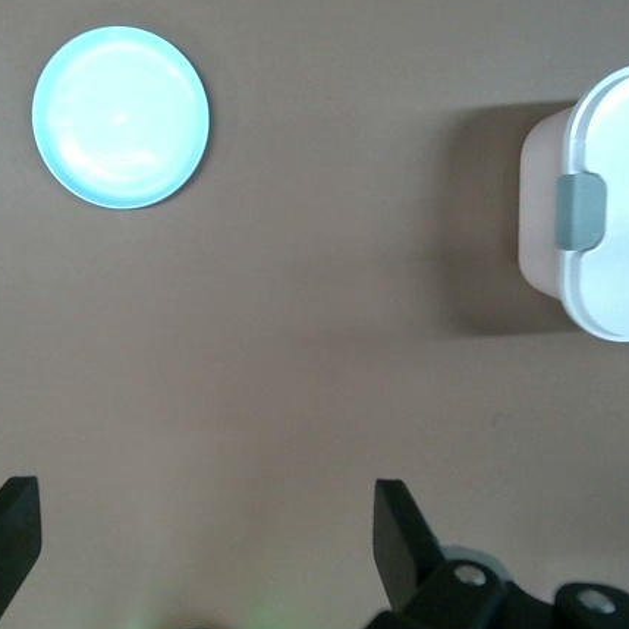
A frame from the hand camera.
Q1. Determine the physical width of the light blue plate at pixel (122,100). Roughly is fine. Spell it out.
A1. Nineteen centimetres

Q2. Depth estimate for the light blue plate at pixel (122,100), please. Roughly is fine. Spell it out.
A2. Sixty centimetres

